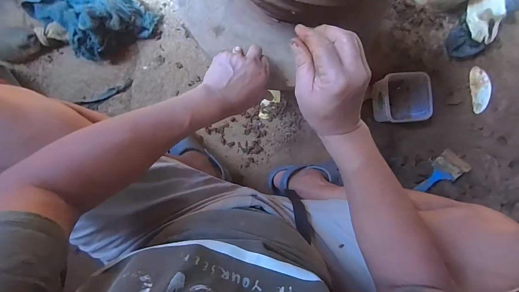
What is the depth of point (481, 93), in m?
0.839
